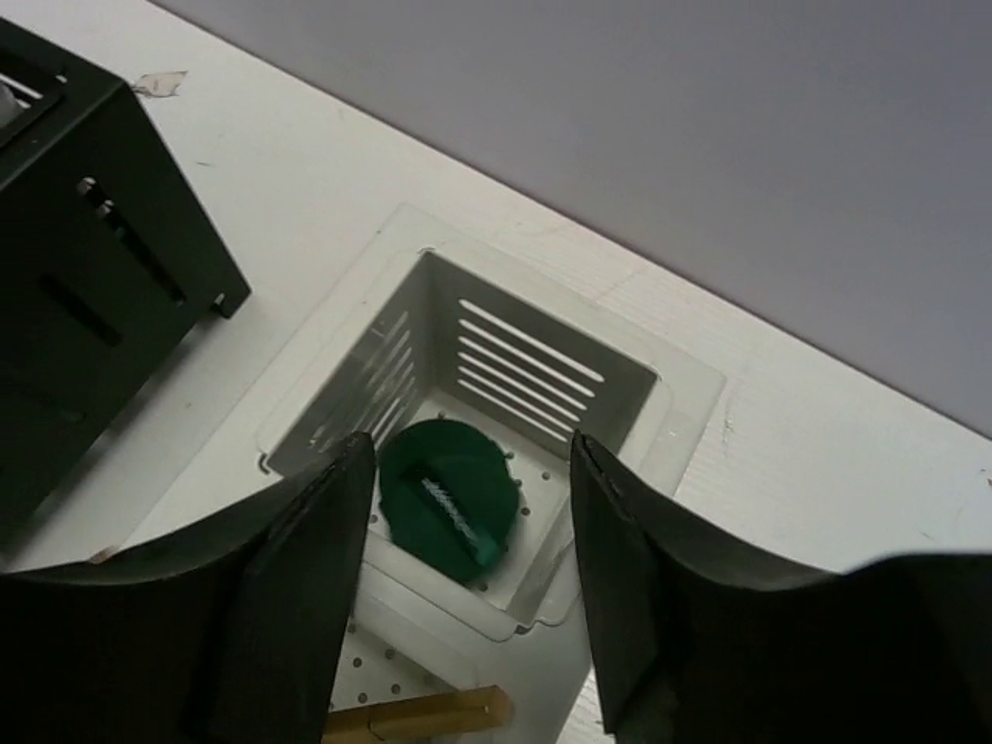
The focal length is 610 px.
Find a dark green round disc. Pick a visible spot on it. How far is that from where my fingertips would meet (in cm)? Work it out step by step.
Where the fingertips would meet: at (470, 449), depth ≈ 14.9 cm
Dark green round disc: at (450, 502), depth ≈ 22.2 cm
Ahead = object depth - fingertip depth = 22.2 - 14.9 = 7.3 cm
Right of the fingertips ≈ -1.1 cm
Down from the fingertips ≈ 2.8 cm
Straight-line distance = sqrt(ahead^2 + right^2 + down^2) = sqrt(7.3^2 + (-1.1)^2 + 2.8^2) = 7.9 cm
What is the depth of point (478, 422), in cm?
26.4
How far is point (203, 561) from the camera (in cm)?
7.3
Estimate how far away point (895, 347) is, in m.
0.293
